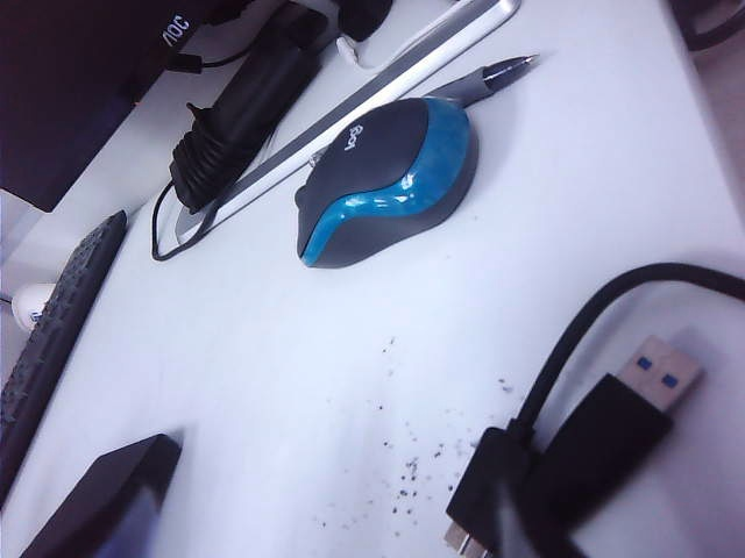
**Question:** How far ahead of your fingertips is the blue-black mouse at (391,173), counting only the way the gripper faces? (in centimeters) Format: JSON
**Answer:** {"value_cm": 11.8}

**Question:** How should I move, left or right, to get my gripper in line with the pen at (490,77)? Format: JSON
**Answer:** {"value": "right"}

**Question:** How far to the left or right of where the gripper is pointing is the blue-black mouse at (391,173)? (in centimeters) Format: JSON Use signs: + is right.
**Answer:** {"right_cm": 1.1}

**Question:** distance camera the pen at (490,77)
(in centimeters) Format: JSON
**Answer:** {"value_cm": 21.1}

